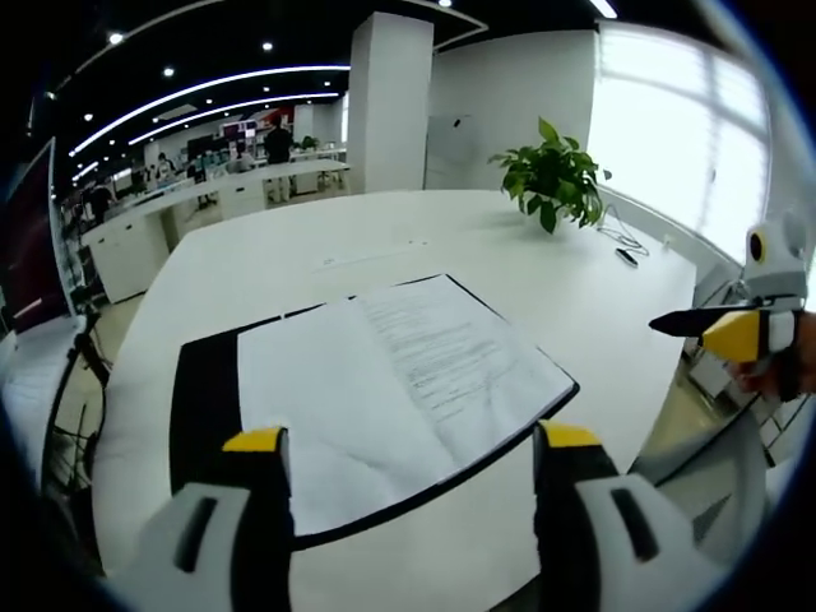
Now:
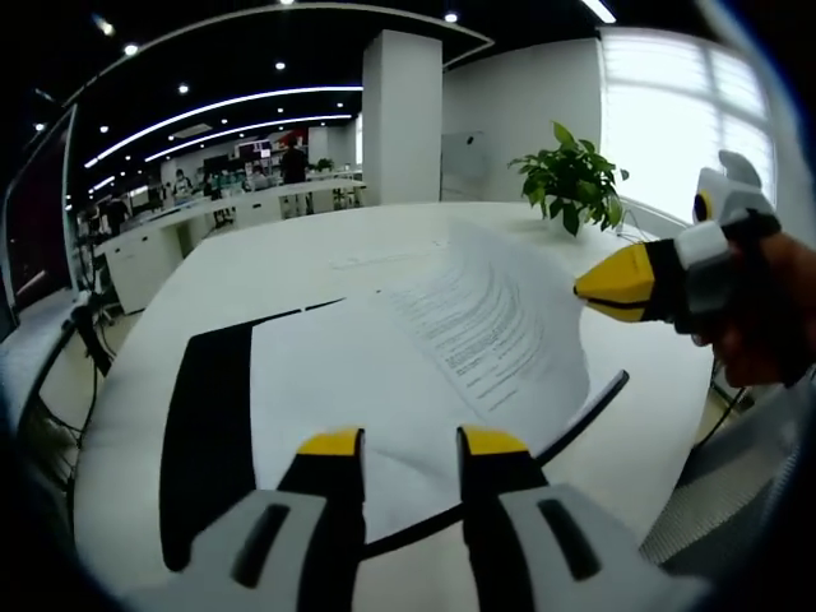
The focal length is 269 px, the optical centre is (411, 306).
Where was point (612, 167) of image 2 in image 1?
[595, 167]
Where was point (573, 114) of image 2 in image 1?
[563, 103]
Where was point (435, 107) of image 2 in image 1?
[423, 90]
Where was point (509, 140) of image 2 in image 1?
[496, 125]
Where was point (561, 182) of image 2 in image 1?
[541, 180]
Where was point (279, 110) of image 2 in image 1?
[265, 89]
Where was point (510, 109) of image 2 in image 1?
[500, 94]
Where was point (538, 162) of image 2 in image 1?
[520, 157]
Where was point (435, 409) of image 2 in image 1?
[395, 418]
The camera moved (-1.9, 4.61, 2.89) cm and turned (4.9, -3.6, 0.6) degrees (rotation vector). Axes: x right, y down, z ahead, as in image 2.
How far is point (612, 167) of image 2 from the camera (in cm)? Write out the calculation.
Match in image 1: (595, 167)
Lens distortion: too large to triangulate
Depth ≈ 58.5 cm
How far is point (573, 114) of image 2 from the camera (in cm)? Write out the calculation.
Match in image 1: (563, 103)
Lens distortion: too large to triangulate
Depth ≈ 167.8 cm
